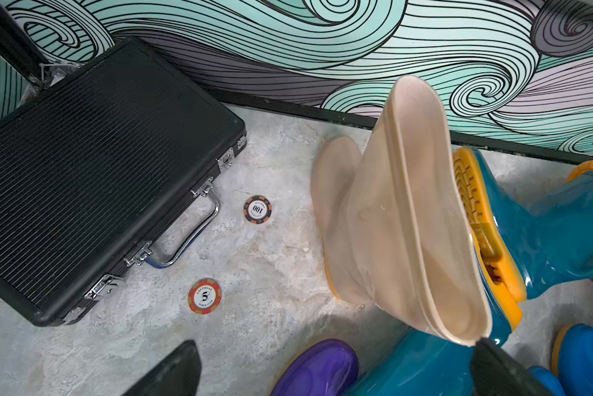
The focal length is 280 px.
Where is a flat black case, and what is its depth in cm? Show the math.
Position in the image: (84, 176)
Endpoints: (35, 97), (142, 262)
Size in the image = √((142 − 35)² + (262 − 97)²) = 197 px
True size ≈ 23.0 cm
Depth = focal length × true size / size in the image = 280 × 23.0 / 197 = 32.7 cm
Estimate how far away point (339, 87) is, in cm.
48.7
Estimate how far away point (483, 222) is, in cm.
43.6
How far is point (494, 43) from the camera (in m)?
0.407
